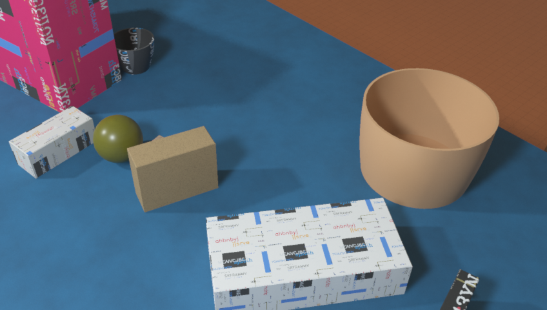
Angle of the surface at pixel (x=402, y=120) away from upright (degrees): 8
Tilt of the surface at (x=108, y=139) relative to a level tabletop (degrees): 50
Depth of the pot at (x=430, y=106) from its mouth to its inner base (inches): 3.6
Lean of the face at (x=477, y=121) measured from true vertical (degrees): 4
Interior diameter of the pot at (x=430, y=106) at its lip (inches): 5.5
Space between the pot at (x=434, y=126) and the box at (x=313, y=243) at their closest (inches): 1.4
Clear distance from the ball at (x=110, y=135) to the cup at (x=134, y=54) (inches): 5.3
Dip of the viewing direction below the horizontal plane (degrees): 42
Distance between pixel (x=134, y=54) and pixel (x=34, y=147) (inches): 8.1
